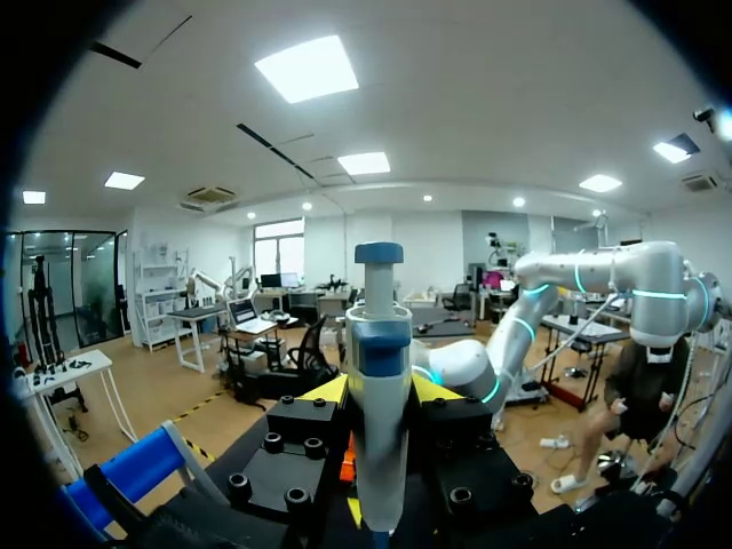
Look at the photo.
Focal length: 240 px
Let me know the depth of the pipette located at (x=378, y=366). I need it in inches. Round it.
Somewhere near 3 inches.
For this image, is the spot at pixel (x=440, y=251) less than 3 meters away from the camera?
No.
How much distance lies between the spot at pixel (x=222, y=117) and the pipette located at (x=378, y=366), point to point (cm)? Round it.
Around 243 centimeters.
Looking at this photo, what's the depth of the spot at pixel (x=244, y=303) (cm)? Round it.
Looks like 210 centimeters.
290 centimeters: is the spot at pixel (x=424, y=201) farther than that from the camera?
Yes.
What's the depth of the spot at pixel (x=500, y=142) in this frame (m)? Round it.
It's roughly 2.10 meters from the lens.
